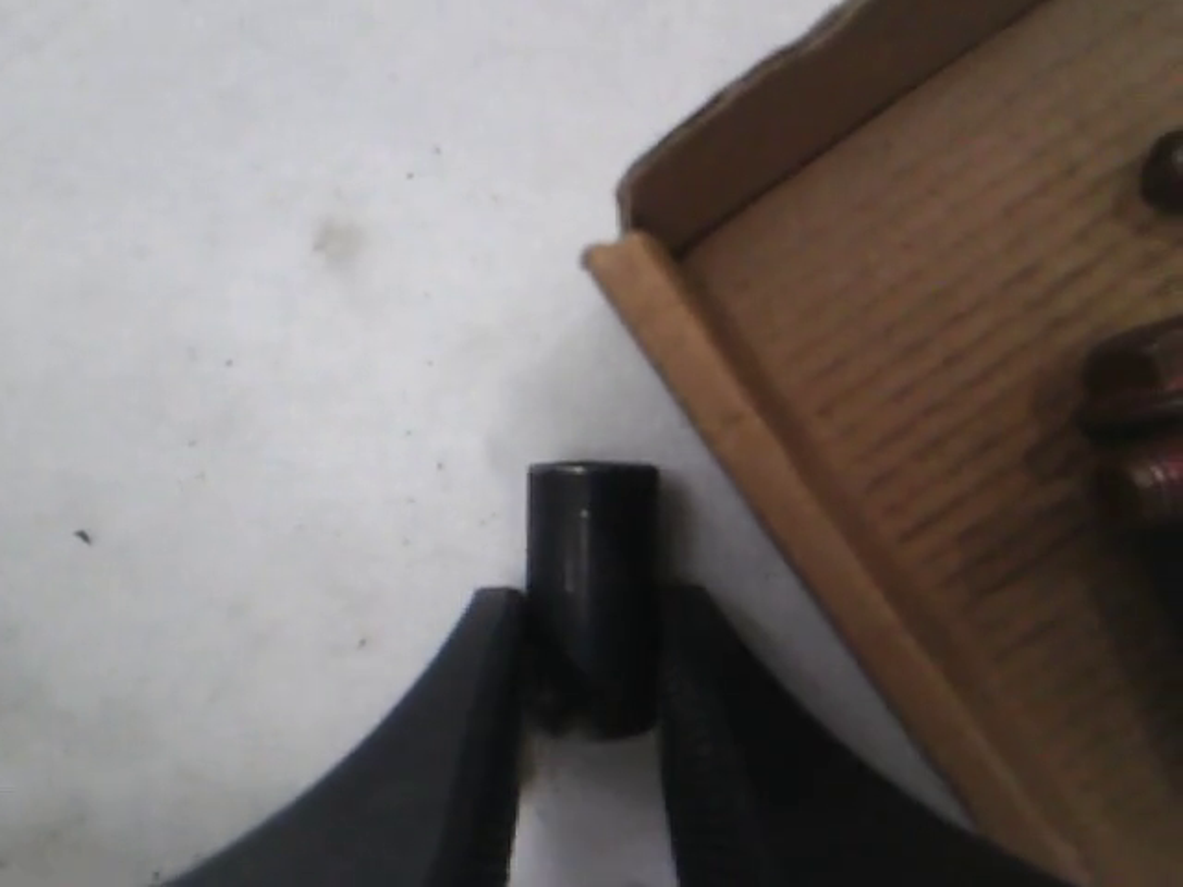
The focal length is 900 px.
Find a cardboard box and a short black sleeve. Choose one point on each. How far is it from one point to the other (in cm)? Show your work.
Cardboard box: at (925, 315), depth ≈ 12.4 cm
Short black sleeve: at (592, 555), depth ≈ 11.1 cm
Offset in the image plane ≈ 5.5 cm
Depth offset = 12.4 - 11.1 = 1.3 cm
Distance = √(offset in the image plane² + depth offset²) = √(5.5² + 1.3²) = 5.7 cm
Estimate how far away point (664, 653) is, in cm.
10.8
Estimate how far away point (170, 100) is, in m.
0.13
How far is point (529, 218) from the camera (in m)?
0.13
